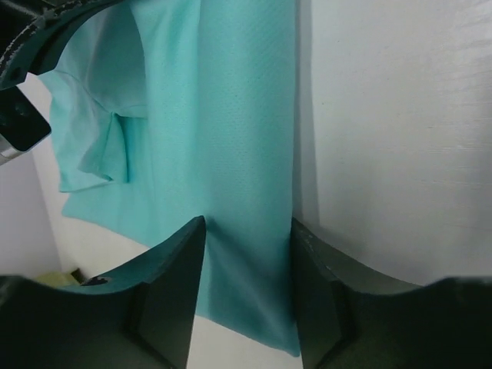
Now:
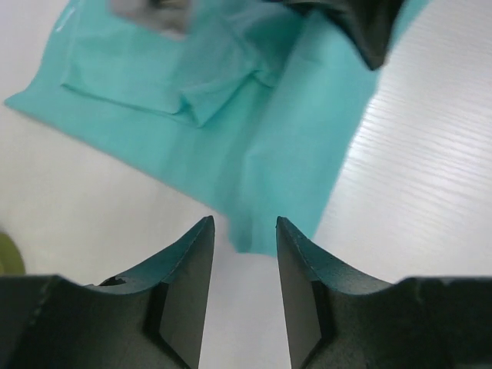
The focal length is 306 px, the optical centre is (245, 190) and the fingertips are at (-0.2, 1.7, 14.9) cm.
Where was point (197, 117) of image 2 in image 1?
[110, 177]
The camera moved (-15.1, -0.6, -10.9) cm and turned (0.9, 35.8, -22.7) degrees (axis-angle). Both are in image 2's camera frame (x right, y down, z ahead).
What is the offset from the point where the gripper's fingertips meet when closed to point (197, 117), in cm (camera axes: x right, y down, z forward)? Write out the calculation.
Same point in image 1: (110, 177)
Lens distortion: small
Without the rotation = (110, 177) rotated by (-0.9, -35.8, 22.7) degrees = (-230, 26)
Shift in x = -230 − 197 = -427 px
Pixels from centre = -230 − 245 = -475 px
Depth = (focal length × move right − pixels from centre × move ahead) ÷ shift = (306 × (-15.1) − (-475) × (-10.9)) ÷ (-427) = (-4620.6 − 5177.5) ÷ (-427) = -9798.1 ÷ (-427) = 22.9 cm
Right of the camera = (x − centre x) × depth ÷ focal length = (197 − 245) × 22.9 ÷ 306 = -3.6 cm
Down from the camera = (y − centre y) × depth ÷ focal length = (117 − 190) × 22.9 ÷ 306 = -5.5 cm
From the fingertips = (right, down, depth) − fingertips = (-3.6, -5.5, 22.9) − (-0.2, 1.7, 14.9) = (-3.4, -7.2, 8.0) cm
Is that point where the fingertips would close? no
